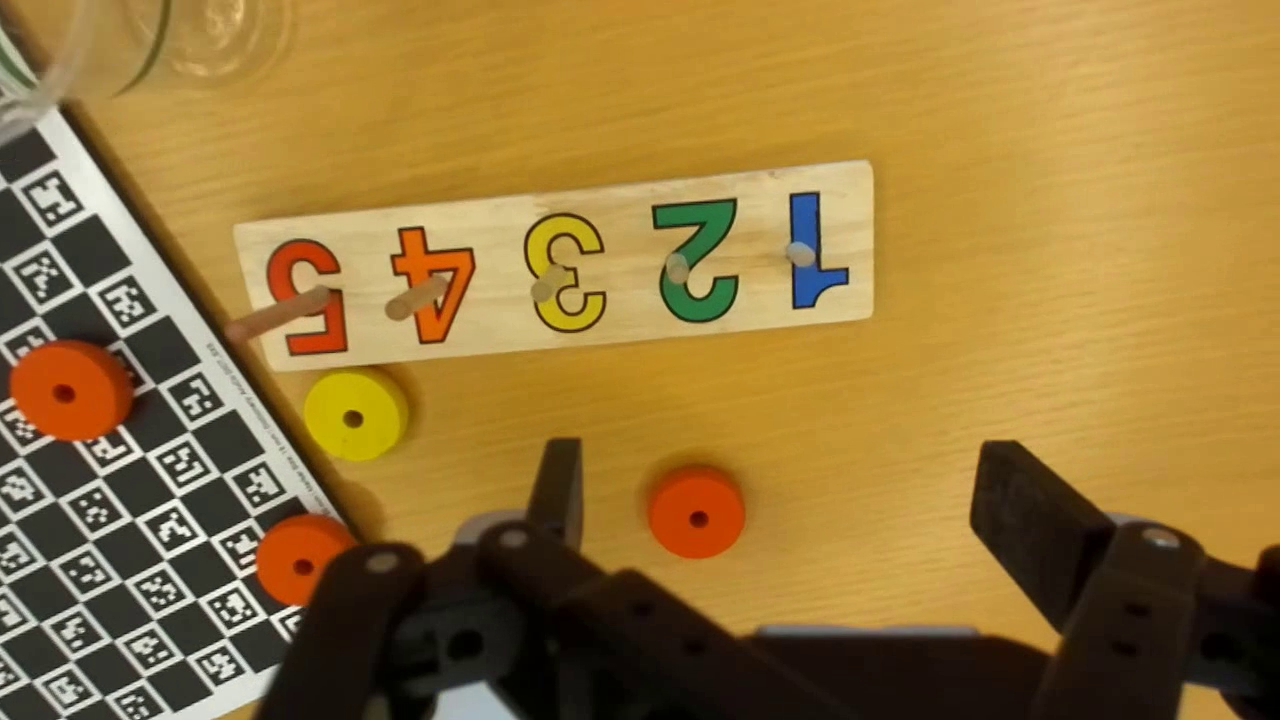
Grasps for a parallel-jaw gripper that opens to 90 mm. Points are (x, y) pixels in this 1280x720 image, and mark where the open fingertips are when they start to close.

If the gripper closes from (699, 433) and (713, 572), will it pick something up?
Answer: Yes

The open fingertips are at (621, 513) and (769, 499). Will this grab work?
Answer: Yes

